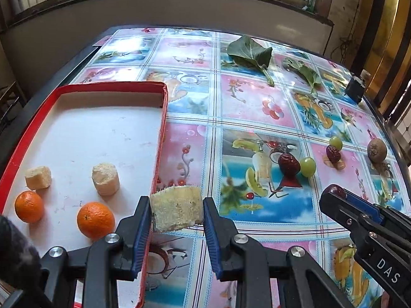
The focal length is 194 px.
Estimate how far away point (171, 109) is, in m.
0.285
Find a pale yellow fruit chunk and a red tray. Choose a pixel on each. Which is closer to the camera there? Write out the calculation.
Pale yellow fruit chunk: pixel (176, 207), depth ≈ 10.2 cm
Red tray: pixel (161, 141), depth ≈ 20.8 cm
Depths: 10.2 < 20.8
Closer: pale yellow fruit chunk
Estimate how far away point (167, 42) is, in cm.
42.9
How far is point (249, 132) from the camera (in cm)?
25.7
